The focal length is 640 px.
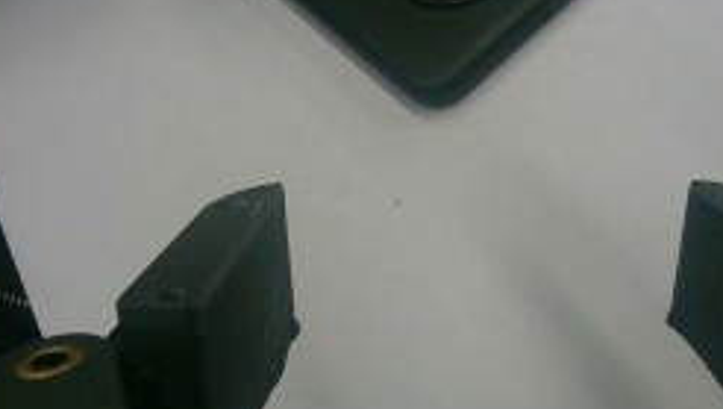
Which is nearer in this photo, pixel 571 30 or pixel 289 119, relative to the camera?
pixel 571 30

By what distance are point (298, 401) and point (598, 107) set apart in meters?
0.115

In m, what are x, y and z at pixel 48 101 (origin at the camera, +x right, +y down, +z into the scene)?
(-0.122, -0.040, 0.271)

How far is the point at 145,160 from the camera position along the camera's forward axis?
234 mm

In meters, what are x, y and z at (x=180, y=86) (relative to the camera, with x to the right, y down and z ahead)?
(-0.065, -0.042, 0.245)

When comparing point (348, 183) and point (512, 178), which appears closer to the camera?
point (512, 178)

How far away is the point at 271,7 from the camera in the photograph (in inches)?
9.70

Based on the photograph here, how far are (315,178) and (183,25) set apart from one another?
0.100m

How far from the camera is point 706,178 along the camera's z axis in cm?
15.4

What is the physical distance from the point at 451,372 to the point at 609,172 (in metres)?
0.067

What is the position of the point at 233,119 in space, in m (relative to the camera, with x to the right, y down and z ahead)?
(-0.043, -0.029, 0.227)

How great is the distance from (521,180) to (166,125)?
131 millimetres

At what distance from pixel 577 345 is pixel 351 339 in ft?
0.195

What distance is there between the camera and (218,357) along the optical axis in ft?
0.256

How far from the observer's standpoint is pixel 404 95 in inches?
8.01

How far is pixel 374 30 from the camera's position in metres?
0.206

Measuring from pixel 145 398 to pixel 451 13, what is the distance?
15.4cm

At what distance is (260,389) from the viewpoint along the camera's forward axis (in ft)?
0.301

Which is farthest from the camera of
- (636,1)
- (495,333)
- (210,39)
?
(210,39)

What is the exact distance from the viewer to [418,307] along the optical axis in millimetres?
168

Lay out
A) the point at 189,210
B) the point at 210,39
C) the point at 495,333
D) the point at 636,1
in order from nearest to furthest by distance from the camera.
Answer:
the point at 495,333 < the point at 636,1 < the point at 189,210 < the point at 210,39

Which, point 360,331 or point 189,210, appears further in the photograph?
point 189,210

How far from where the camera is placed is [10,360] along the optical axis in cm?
7.6
